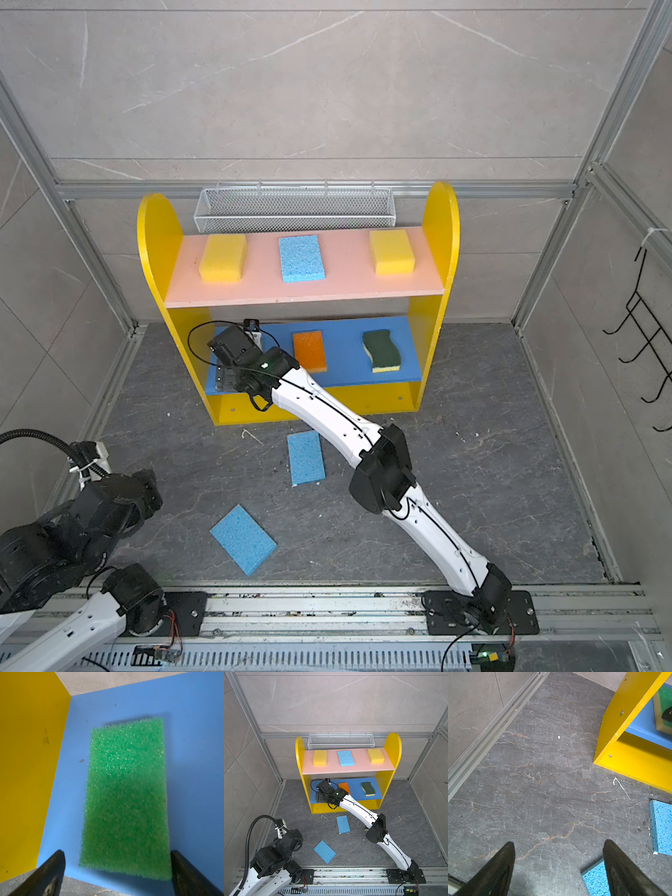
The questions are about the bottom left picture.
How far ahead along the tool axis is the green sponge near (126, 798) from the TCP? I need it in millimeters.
Roughly 23 millimeters.

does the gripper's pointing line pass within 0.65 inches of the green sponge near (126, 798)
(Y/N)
N.

